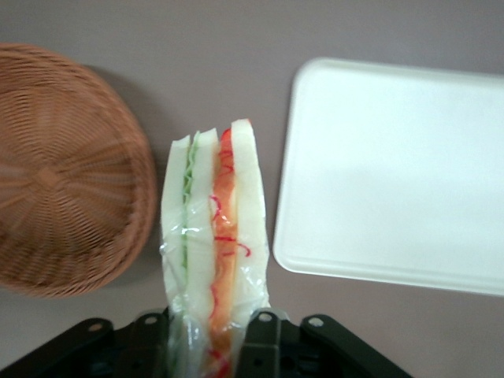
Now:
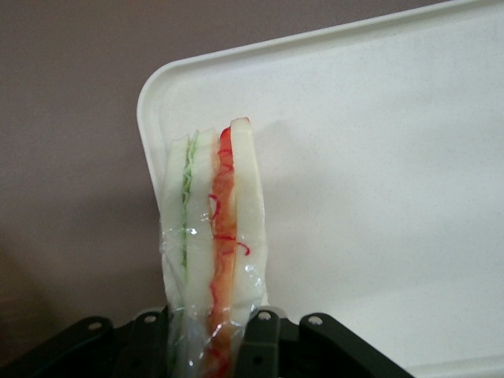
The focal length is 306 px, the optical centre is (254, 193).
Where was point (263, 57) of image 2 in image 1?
[376, 76]
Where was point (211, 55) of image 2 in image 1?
[351, 66]
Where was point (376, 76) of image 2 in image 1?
[429, 107]
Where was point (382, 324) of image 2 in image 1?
[383, 240]
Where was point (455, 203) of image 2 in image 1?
[444, 186]
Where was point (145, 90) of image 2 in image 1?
[308, 72]
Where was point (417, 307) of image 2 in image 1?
[405, 236]
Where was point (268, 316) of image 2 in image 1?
on the gripper
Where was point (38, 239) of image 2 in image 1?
hidden
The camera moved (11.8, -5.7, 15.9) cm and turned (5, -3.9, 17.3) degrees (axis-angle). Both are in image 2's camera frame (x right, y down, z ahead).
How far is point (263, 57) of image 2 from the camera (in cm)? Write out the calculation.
In image 1: (376, 76)
Lens distortion: small
Without the rotation = (376, 76) rotated by (-5, 3.9, -17.3) degrees = (359, 69)
Parallax in x = 359 - 263 = 96 px
Pixels from centre = 359 - 254 = 105 px
Depth = (focal length * move right - pixels from centre * move ahead) / parallax = (306 * 11.8 - 105 * 15.9) / 96 = (3610.8 - 1669.5) / 96 = 1941.3 / 96 = 20.2 cm
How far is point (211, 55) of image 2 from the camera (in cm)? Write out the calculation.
In image 1: (351, 66)
Lens distortion: small
Without the rotation = (351, 66) rotated by (-5, 3.9, -17.3) degrees = (332, 68)
Parallax in x = 332 - 211 = 121 px
Pixels from centre = 332 - 254 = 78 px
Depth = (focal length * move right - pixels from centre * move ahead) / parallax = (306 * 11.8 - 78 * 15.9) / 121 = (3610.8 - 1240.2) / 121 = 2370.6 / 121 = 19.6 cm
